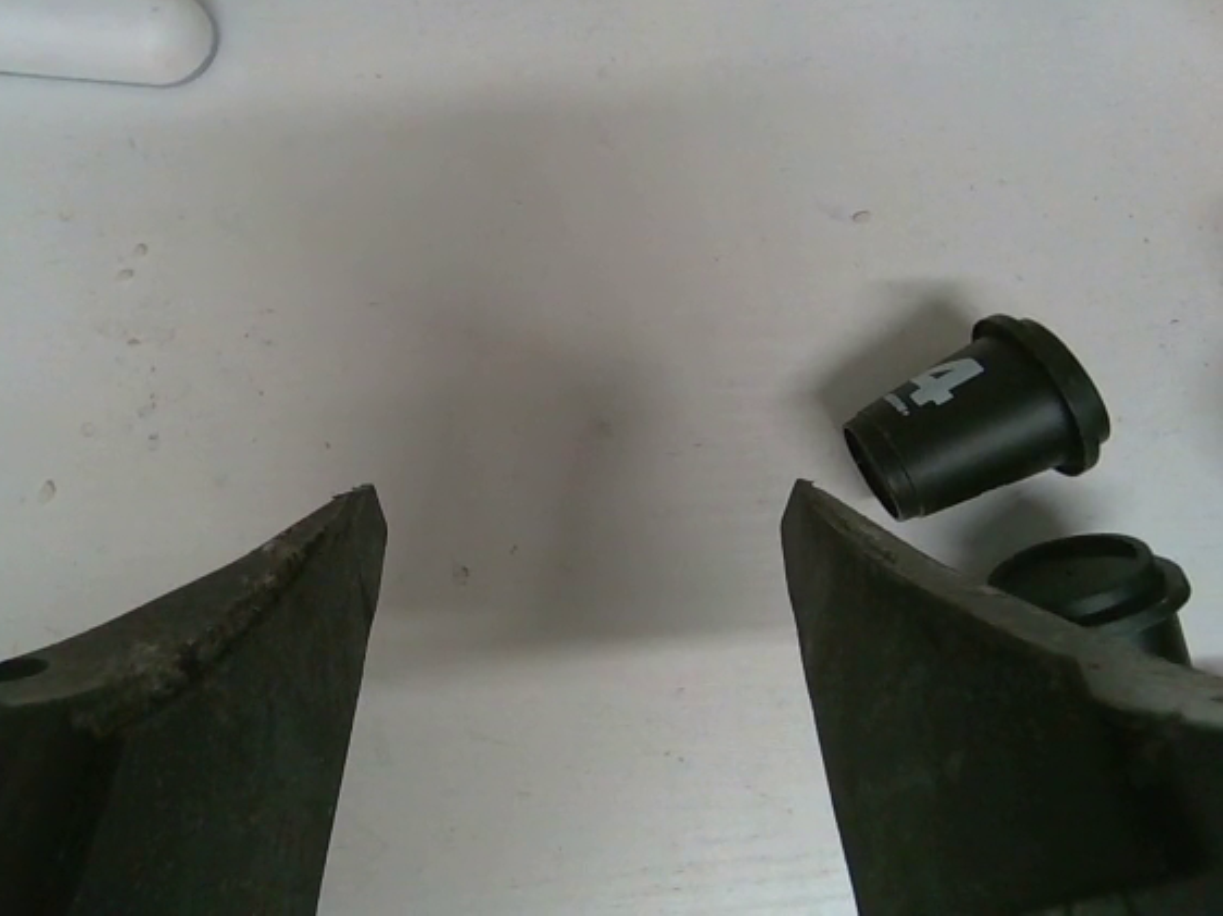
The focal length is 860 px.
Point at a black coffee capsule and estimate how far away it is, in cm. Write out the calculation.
Location: (1008, 410)
Edges: (886, 506), (1077, 362)
Span in the image = √((1077 − 886)² + (506 − 362)²) = 239 px
True span ≈ 4.4 cm
Distance from the camera = focal length × true span ÷ span in the image = 860 × 4.4 ÷ 239 = 15.8 cm
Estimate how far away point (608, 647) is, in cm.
18.6
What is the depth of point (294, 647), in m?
0.10
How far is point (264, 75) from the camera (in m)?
0.21
